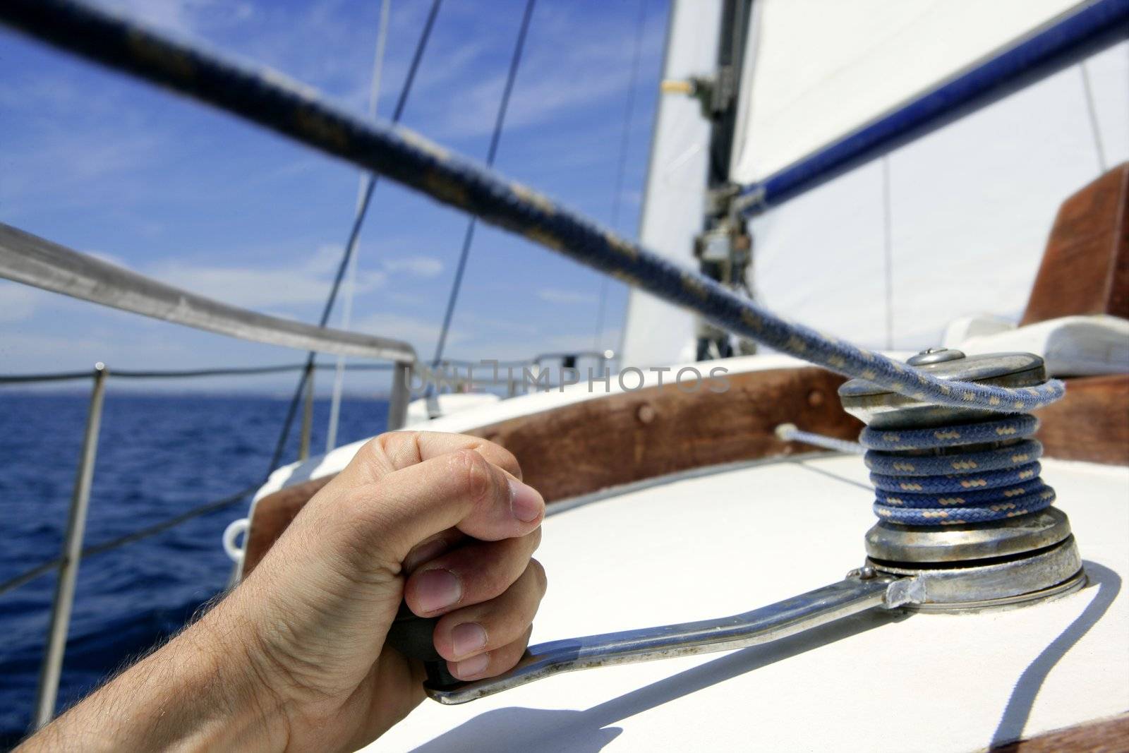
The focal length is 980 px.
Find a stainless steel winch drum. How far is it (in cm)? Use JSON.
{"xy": [968, 545], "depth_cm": 54.6}
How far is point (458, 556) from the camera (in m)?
0.457
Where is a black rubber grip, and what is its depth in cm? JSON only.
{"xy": [420, 646], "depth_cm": 46.2}
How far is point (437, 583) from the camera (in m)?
0.446
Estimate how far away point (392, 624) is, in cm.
46.0
